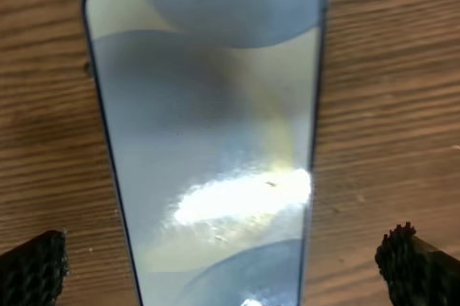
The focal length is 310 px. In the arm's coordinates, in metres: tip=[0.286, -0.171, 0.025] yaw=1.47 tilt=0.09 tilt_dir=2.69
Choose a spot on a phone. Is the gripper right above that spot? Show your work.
Phone: at (205, 36)
Spot straight below the gripper: (210, 192)
Gap right in the image ≈ -0.001 m
Gap up in the image ≈ 0.060 m
Image right, in the arm's axes = (cos(yaw), sin(yaw)) = (cos(1.47), sin(1.47)) = (0.101, 0.995)
Image up, in the arm's axes = (-sin(yaw), cos(yaw)) = (-0.995, 0.101)
Move = gap right × image right + gap up × image up = -0.001 × (0.101, 0.995) + 0.060 × (-0.995, 0.101) = (-0.060, 0.005) m
Goal = tip + move = (0.286, -0.171) + (-0.060, 0.005) = (0.226, -0.166) m
Length of the move = √((-0.060)² + 0.005²) = 0.060 m
Lined up (within 0.02 m)? 0.060 ≥ 0.02, so no
